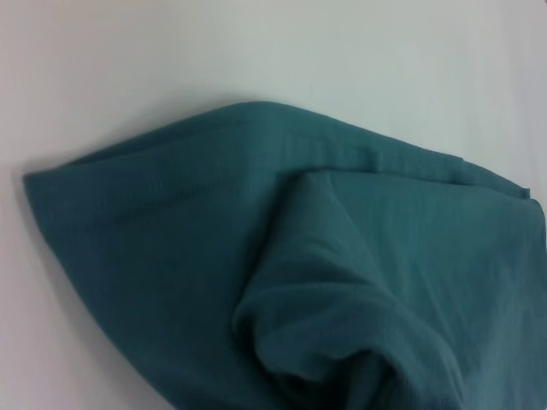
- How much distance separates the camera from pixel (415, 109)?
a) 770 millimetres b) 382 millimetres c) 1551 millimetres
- b)
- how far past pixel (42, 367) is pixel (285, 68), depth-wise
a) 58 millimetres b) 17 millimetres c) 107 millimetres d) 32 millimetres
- c)
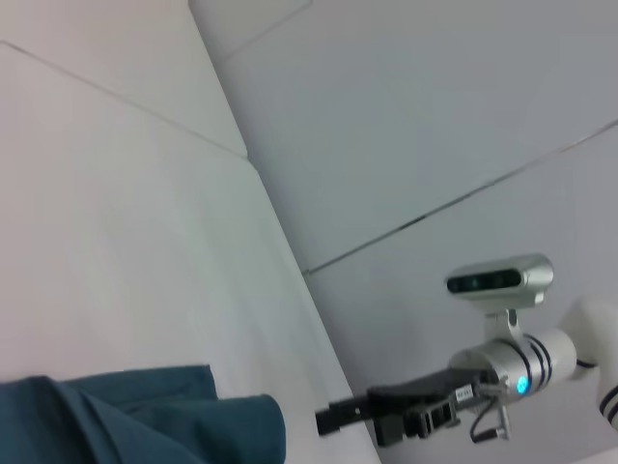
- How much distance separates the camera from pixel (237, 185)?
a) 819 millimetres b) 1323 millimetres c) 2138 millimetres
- a)
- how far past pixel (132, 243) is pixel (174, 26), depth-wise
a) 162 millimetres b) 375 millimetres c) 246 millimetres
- b)
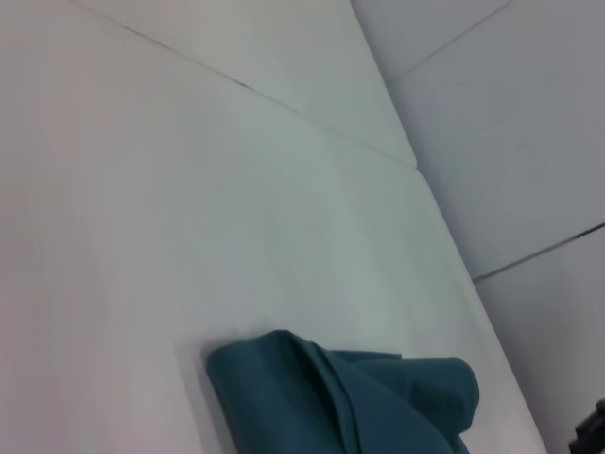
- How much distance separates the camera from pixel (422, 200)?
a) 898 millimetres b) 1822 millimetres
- a)
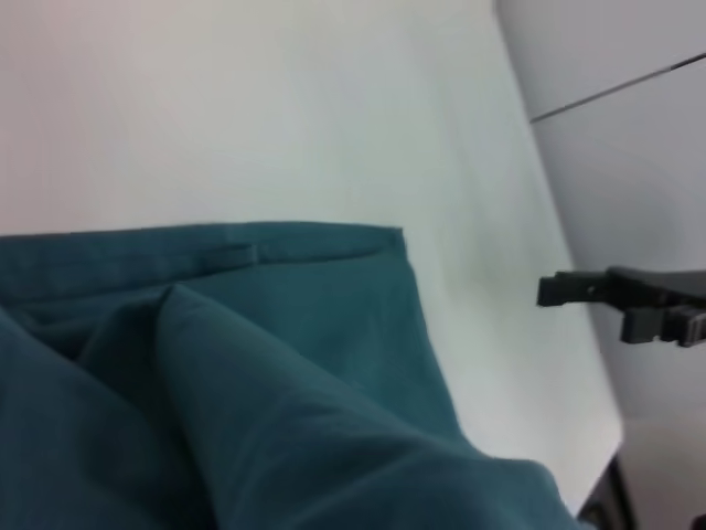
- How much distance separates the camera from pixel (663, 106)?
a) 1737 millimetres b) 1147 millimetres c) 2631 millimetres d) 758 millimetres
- d)
